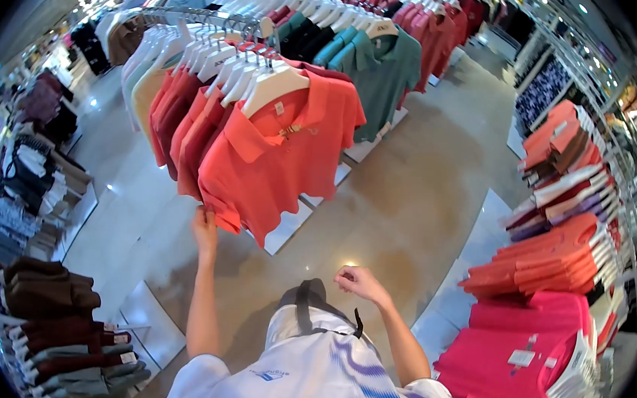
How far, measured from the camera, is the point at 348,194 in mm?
1704

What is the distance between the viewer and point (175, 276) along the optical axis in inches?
56.19

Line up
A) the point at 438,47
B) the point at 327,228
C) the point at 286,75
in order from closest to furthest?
1. the point at 286,75
2. the point at 438,47
3. the point at 327,228

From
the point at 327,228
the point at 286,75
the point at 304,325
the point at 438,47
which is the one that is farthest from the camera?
the point at 327,228

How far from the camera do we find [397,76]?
0.733m

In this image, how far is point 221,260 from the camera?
139.0cm

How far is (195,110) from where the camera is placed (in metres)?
0.399

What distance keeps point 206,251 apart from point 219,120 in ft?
0.865

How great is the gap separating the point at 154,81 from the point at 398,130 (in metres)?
2.132

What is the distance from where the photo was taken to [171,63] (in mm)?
509

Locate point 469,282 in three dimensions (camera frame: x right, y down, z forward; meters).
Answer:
(0.726, 0.399, 0.895)

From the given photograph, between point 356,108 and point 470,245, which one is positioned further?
point 470,245

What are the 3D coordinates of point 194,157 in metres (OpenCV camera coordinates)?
(-0.242, -0.082, 0.403)

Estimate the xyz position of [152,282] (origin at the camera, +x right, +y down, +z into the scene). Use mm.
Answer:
(-1270, 633, 1365)

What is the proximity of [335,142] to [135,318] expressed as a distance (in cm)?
188.7

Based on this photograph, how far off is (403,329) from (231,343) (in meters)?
1.305

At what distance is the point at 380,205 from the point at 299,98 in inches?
52.88

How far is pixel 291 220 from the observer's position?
160.0 cm

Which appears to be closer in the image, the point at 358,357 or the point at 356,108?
the point at 358,357

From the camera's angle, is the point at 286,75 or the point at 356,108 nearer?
the point at 286,75

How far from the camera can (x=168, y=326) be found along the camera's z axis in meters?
1.255

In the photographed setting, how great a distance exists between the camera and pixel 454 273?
1518mm

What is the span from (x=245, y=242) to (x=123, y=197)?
4.914 feet
